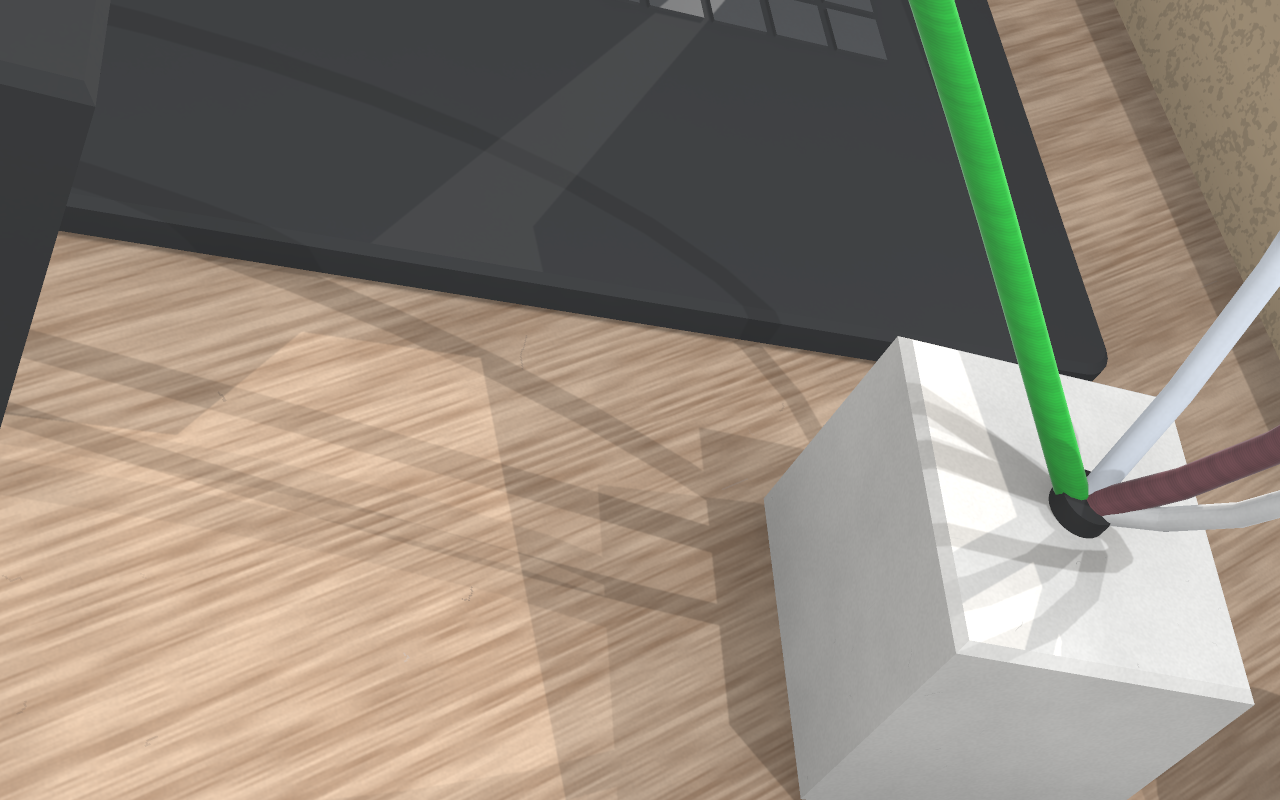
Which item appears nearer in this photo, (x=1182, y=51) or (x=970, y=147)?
(x=970, y=147)

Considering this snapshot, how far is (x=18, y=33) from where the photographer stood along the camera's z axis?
0.246 m

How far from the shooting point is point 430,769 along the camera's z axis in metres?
0.377

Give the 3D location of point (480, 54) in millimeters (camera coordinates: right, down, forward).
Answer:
(-39, -85, 484)

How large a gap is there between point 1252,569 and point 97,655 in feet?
0.968

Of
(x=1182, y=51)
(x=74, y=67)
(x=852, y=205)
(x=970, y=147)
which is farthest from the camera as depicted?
(x=1182, y=51)

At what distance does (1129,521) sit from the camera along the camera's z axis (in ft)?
1.262

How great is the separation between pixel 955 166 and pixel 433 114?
15.2 centimetres

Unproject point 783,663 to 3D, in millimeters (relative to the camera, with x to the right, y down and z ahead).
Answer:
(31, 57, 427)

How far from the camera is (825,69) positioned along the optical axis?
0.538m

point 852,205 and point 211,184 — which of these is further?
point 852,205

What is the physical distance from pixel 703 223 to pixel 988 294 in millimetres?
81

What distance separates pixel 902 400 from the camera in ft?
1.306

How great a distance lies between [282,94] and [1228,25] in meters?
0.300

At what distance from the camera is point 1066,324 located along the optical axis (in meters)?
0.516

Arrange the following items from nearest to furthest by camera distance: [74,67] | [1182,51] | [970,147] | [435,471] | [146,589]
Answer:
[74,67], [970,147], [146,589], [435,471], [1182,51]

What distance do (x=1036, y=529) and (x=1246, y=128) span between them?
0.248 meters

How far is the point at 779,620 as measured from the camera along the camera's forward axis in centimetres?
43.0

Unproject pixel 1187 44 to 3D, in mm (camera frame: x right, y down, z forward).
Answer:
(169, -110, 611)

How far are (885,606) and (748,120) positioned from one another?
0.168 metres

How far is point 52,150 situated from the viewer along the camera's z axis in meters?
0.253

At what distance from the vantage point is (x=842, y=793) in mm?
404

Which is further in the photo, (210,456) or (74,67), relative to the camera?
(210,456)
